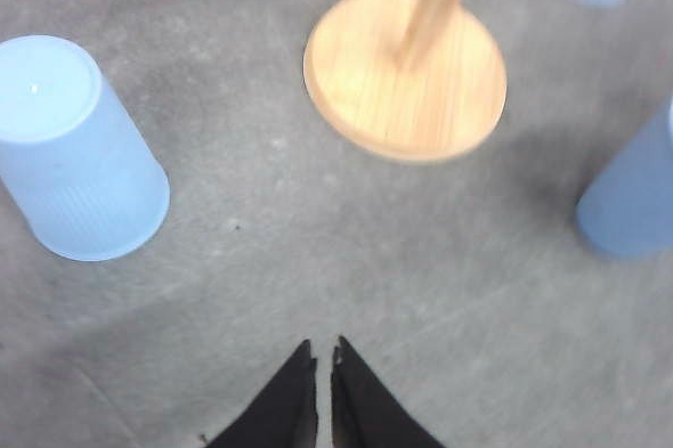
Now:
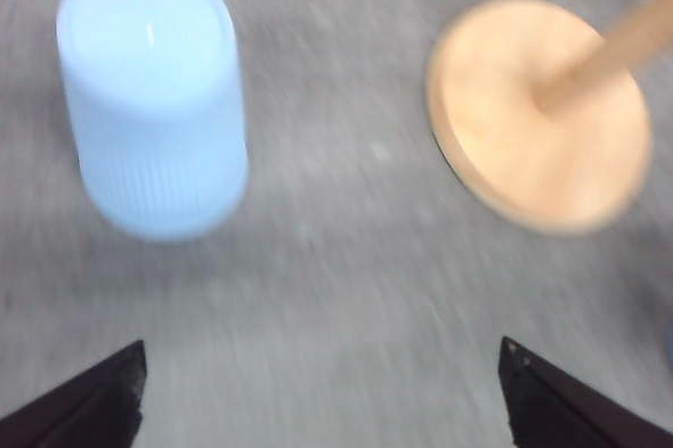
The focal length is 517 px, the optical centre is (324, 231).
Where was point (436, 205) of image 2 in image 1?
[338, 169]
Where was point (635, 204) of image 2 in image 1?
[511, 119]
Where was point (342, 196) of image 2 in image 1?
[257, 185]
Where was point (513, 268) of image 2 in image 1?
[419, 199]
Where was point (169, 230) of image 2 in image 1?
[116, 251]
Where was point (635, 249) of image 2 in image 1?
[522, 154]
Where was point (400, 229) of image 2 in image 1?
[313, 197]
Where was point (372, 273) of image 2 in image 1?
[298, 237]
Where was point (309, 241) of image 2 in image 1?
[238, 227]
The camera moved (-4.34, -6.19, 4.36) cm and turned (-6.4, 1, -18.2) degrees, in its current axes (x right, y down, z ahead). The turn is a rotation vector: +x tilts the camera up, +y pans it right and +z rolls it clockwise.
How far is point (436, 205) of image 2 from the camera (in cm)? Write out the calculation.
Match in image 1: (338, 169)
Lens distortion: small
Without the rotation = (338, 169) rotated by (6.4, -1, 18.2) degrees = (358, 117)
Parallax in y = 117 - 205 = -88 px
Pixels from centre = 117 - 231 = -114 px
Depth = (focal length × move down - pixels from centre × move ahead) / parallax = (517 × (-6.19) - (-114) × 4.36) / (-88) = (-3200.23 - (-497.04)) / (-88) = -2703.19 / (-88) = 30.7 cm
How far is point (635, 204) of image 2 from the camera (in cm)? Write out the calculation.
Match in image 1: (511, 119)
Lens distortion: small
Without the rotation = (511, 119) rotated by (6.4, -1, 18.2) degrees = (541, 123)
Parallax in x = 541 - 635 = -94 px
Pixels from centre = 541 - 324 = 217 px
Depth = (focal length × move right - pixels from centre × move ahead) / parallax = (517 × (-4.34) - 217 × 4.36) / (-94) = (-2243.78 - 946.12) / (-94) = -3189.9 / (-94) = 33.9 cm
